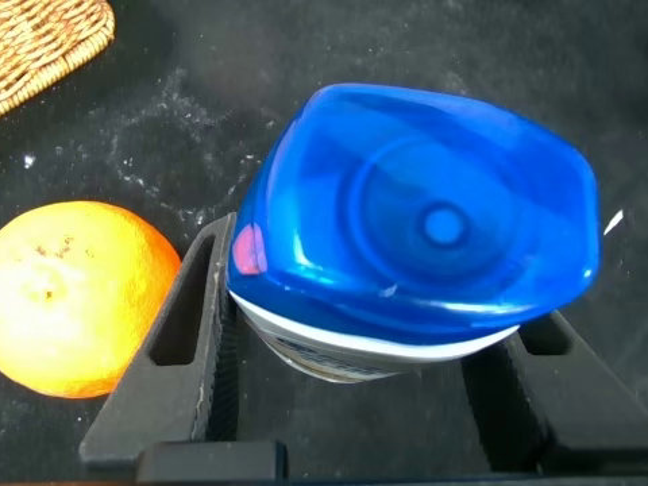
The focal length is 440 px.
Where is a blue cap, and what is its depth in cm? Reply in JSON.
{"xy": [417, 234], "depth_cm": 6.3}
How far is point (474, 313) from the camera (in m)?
0.06
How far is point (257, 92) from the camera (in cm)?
24.9
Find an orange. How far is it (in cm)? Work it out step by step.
Position in the image: (76, 267)
Endpoints: (18, 382), (107, 204)
Apparent size = sqrt((107 - 18)^2 + (382 - 204)^2) = 199 px
True size: about 6.6 cm
Depth = focal length * true size / apparent size = 440 * 6.6 / 199 = 14.6 cm
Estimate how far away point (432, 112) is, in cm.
7.1
